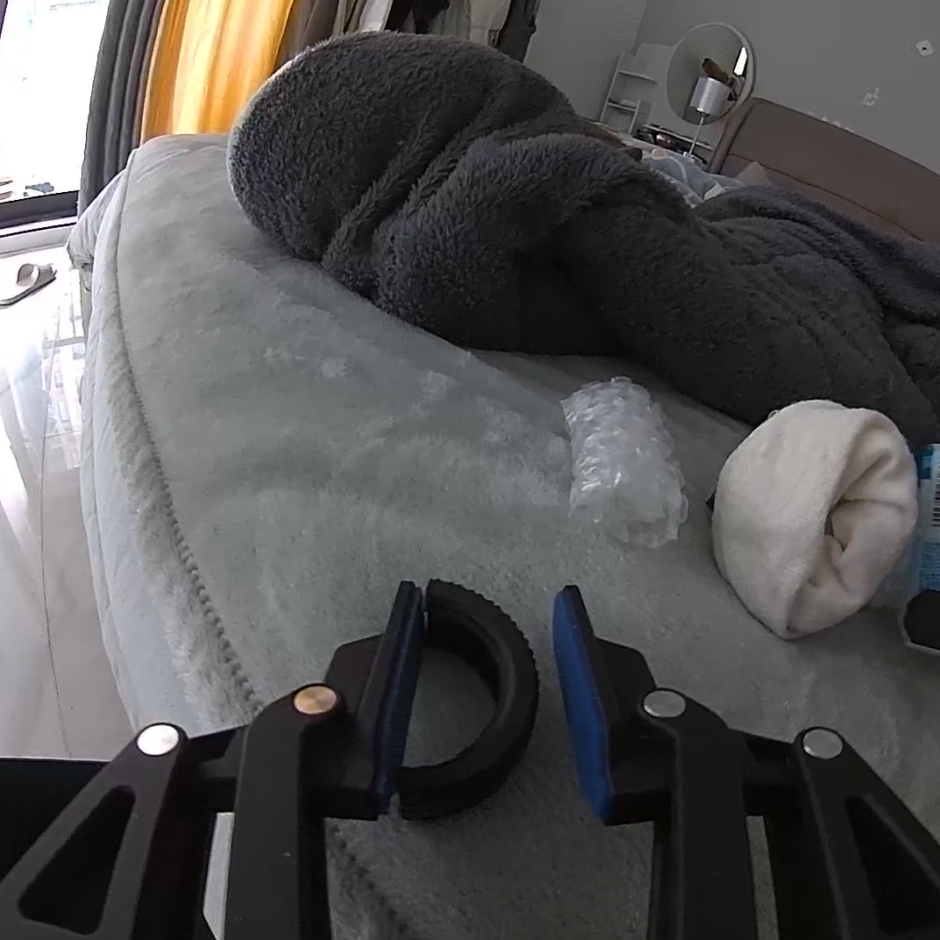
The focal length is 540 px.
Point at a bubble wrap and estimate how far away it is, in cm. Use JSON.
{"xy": [620, 465], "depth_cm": 15.3}
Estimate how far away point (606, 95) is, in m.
2.153
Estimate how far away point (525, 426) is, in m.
0.208
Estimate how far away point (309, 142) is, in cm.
24.8
